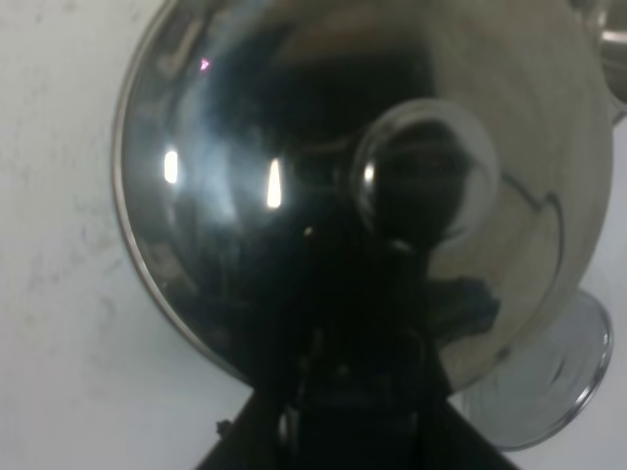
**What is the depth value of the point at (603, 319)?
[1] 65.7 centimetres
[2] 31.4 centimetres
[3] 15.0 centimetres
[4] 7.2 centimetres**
[2]

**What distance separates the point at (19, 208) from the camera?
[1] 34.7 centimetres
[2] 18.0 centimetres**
[2]

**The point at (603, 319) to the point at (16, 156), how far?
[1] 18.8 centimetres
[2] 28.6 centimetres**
[2]

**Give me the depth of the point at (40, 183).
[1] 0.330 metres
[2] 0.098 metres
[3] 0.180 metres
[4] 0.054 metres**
[3]

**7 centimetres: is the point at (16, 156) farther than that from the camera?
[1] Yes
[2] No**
[1]

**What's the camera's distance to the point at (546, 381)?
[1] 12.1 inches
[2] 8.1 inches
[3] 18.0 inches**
[1]

